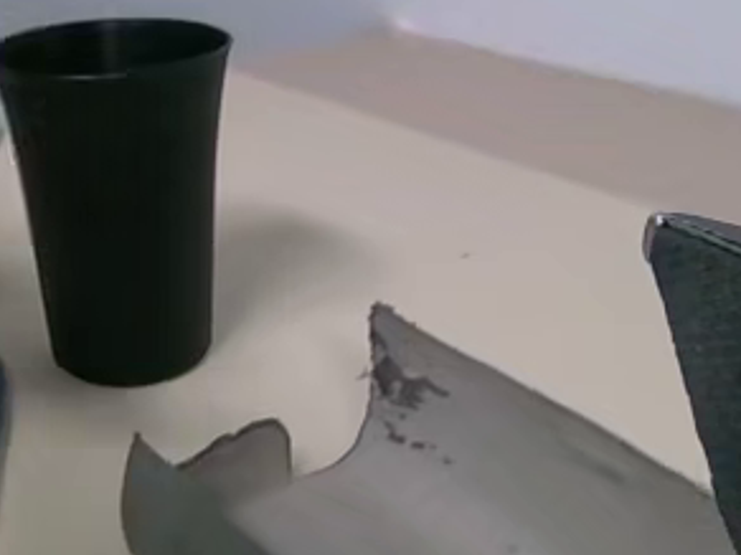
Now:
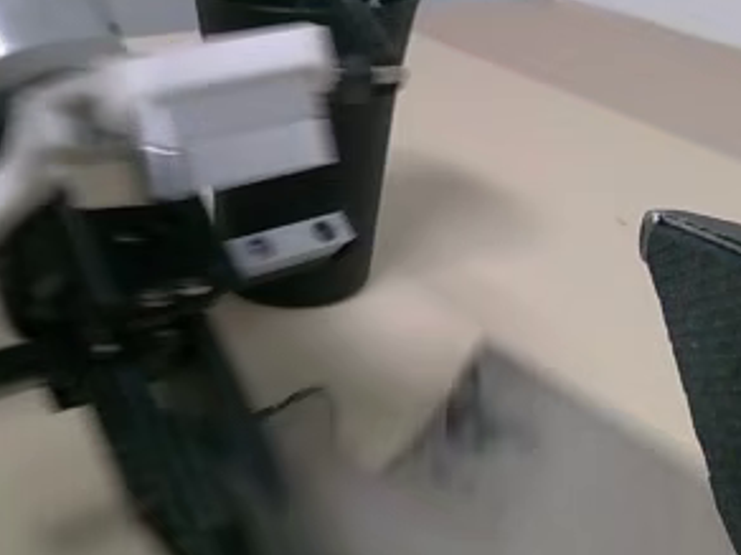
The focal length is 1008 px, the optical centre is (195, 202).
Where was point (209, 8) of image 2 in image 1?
[9, 85]
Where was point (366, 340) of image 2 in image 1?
[210, 414]
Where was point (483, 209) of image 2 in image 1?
[328, 256]
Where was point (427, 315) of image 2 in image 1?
[273, 378]
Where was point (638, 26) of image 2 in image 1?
[472, 54]
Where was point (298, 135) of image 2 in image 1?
moved
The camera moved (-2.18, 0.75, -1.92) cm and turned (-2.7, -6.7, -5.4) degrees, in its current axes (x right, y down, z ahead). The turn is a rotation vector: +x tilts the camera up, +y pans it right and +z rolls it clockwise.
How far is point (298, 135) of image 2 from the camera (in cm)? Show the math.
Same point in image 1: it moved, so can't triangulate
Depth by eye ≈ 19.7 cm
